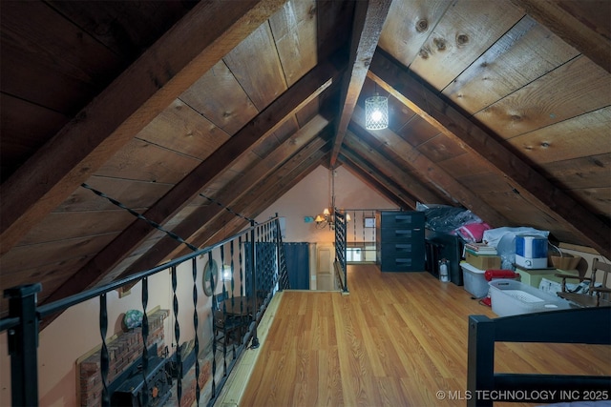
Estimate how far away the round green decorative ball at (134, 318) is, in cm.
321.5
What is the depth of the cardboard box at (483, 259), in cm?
288.5
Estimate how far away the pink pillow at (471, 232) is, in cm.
322.7
